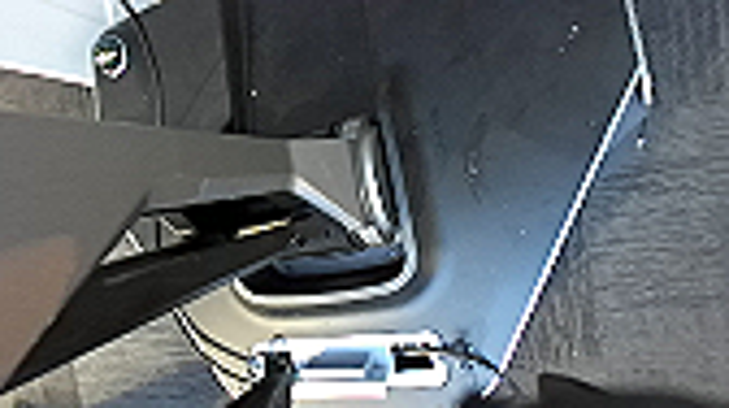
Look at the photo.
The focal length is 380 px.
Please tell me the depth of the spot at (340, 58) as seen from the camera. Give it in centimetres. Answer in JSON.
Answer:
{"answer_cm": 45.5}
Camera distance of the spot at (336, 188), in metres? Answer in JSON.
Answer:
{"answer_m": 0.287}
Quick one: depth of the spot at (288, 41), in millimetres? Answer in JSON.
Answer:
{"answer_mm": 484}
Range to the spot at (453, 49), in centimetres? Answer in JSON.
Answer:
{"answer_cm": 38.3}
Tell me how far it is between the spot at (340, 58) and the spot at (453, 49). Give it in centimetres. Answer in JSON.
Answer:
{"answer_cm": 13.8}
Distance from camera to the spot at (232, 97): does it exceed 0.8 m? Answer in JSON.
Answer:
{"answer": false}
